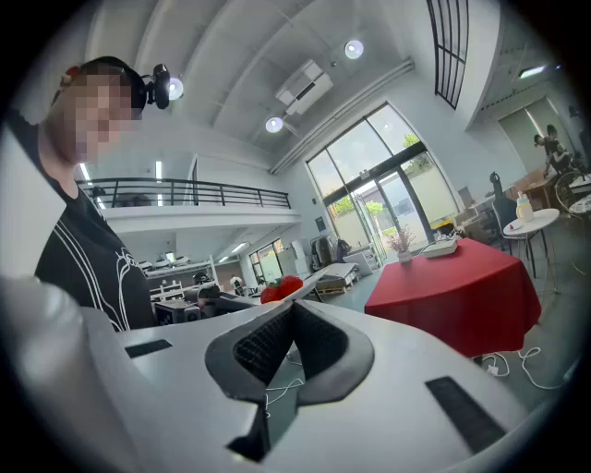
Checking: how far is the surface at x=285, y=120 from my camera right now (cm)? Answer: Looks like 417.6 cm.
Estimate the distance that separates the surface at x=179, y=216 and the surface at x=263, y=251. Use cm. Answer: Somewhere around 488.2 cm.
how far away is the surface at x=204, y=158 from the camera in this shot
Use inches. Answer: About 144.2 in from the camera.
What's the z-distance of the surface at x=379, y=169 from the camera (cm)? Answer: Maybe 356.9 cm.
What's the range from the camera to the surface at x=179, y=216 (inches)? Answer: 103.5 in or so.
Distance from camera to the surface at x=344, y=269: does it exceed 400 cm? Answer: No
